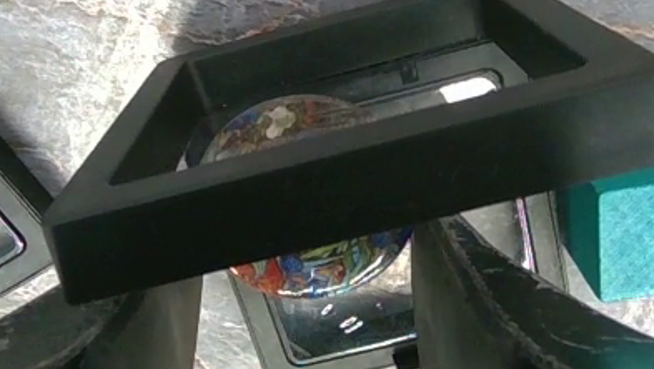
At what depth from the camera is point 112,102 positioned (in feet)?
0.48

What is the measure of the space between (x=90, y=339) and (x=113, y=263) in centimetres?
1.0

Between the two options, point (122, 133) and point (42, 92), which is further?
point (42, 92)

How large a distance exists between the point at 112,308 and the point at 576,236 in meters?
0.10

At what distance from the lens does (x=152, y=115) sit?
0.11m

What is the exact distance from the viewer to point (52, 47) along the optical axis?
0.465 feet

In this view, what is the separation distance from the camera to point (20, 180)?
0.15 m

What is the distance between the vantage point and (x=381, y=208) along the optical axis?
8.3 centimetres

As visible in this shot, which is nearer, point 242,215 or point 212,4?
point 242,215

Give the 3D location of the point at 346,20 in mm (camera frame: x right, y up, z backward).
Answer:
(4, 31, -133)

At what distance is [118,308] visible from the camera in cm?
8.8

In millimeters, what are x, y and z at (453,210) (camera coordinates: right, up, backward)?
(14, -3, -83)

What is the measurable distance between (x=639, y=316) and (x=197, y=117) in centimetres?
11.5

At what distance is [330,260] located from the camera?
0.13m

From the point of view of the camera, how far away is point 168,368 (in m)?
0.11

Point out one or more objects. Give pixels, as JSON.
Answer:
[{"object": "multicoloured round brooch", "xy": [322, 261]}]

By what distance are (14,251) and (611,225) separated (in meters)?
0.12

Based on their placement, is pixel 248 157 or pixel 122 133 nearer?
pixel 248 157
